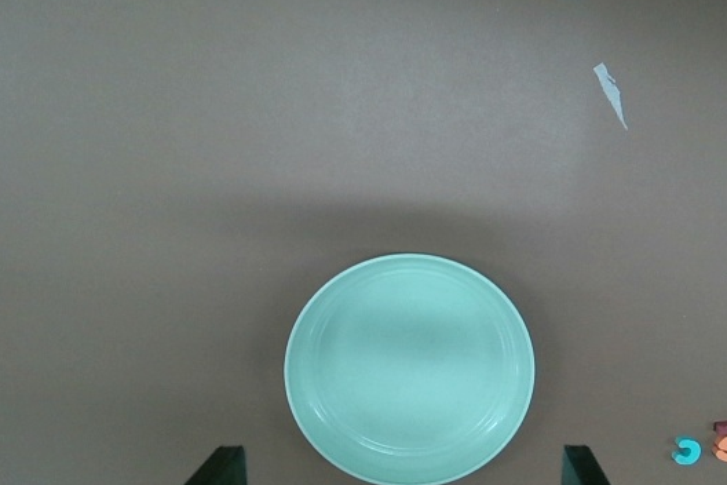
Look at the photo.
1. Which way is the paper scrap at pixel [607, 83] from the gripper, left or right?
From the hand's current position, the paper scrap at pixel [607, 83] is to the right.
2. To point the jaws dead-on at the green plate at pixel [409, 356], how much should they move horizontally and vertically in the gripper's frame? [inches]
The alignment correction needed for the green plate at pixel [409, 356] in the gripper's frame is 0.6 in to the left and 1.8 in down.
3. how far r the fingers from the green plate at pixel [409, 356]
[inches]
The green plate at pixel [409, 356] is located 11.0 in from the end effector's fingertips.
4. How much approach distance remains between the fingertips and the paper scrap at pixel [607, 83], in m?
The paper scrap at pixel [607, 83] lies ahead of the gripper tips, along the gripper axis, by 0.266 m.
